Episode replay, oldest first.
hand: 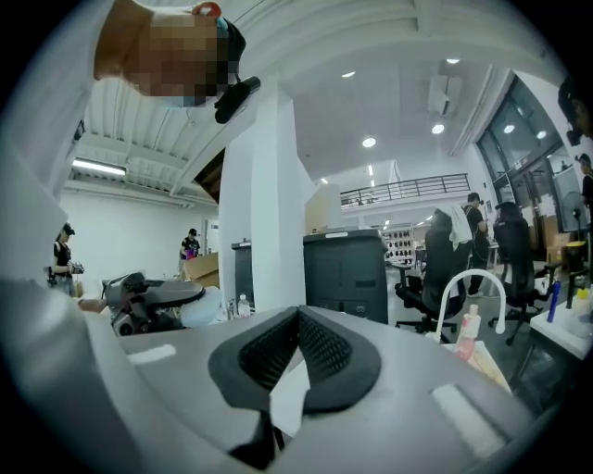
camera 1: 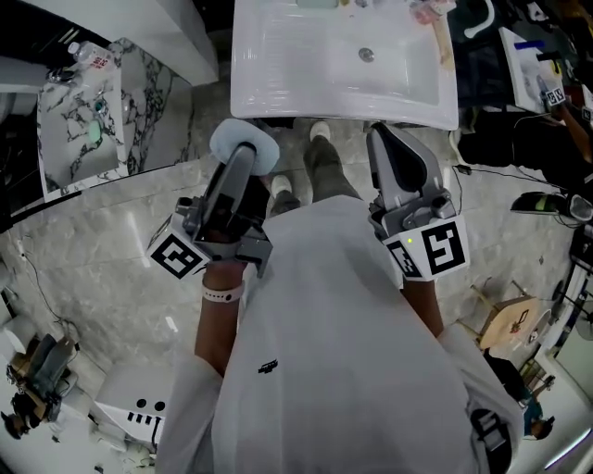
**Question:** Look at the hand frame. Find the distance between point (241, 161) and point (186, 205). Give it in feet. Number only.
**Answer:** 8.6

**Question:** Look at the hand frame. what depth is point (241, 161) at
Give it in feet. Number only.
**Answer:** 5.2

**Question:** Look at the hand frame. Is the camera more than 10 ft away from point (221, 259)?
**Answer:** No

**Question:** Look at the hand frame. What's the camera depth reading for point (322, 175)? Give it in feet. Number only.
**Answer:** 20.0

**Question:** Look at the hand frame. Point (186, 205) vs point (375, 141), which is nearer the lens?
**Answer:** point (186, 205)

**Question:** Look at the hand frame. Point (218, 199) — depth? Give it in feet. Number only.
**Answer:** 9.1

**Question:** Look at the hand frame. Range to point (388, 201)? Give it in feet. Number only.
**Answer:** 15.9

